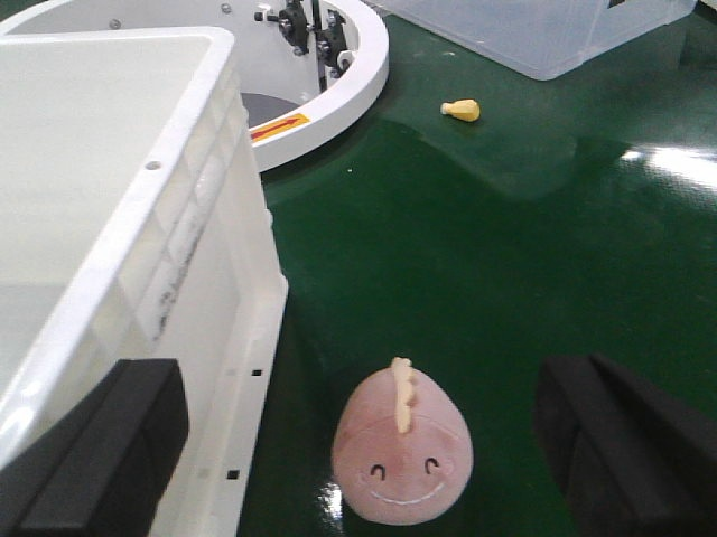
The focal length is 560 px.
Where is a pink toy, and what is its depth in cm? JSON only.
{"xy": [403, 449], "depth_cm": 29.9}
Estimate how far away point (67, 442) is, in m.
0.09
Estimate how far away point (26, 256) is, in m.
0.45
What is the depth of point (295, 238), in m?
0.52
